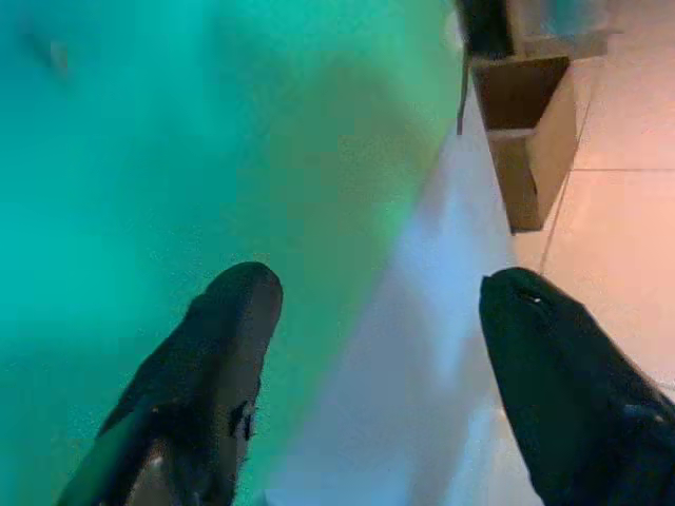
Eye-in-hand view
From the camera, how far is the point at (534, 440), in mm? 74 millimetres.
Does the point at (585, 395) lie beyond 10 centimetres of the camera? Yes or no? No.
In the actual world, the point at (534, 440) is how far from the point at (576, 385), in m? 0.016 metres.
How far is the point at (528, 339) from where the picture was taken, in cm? 7.6 centimetres.
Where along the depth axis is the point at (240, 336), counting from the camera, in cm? 7.3 centimetres.
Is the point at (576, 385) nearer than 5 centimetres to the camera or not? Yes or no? No.
